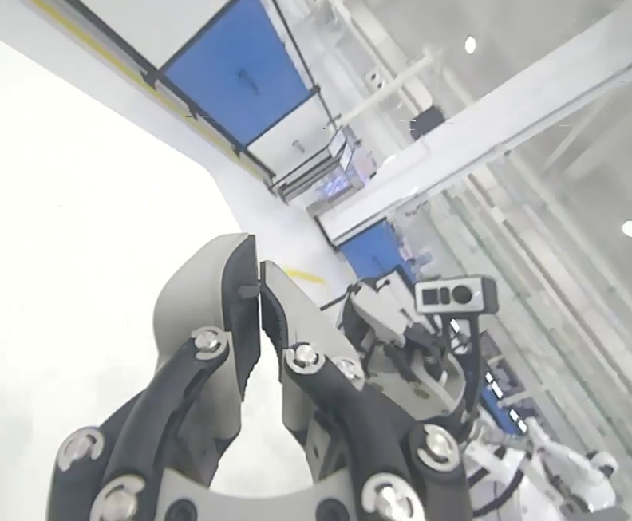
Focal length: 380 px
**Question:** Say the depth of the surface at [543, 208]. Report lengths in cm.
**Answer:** 425.0 cm.

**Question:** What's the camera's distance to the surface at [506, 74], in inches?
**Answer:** I'd say 144.1 in.

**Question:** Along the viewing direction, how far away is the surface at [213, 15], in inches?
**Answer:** Looks like 79.4 in.

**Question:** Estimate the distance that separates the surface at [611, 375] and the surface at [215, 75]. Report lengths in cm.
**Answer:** roughly 493.0 cm

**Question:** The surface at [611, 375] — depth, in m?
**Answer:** 4.372 m.

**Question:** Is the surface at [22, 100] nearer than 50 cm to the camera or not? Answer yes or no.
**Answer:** Yes

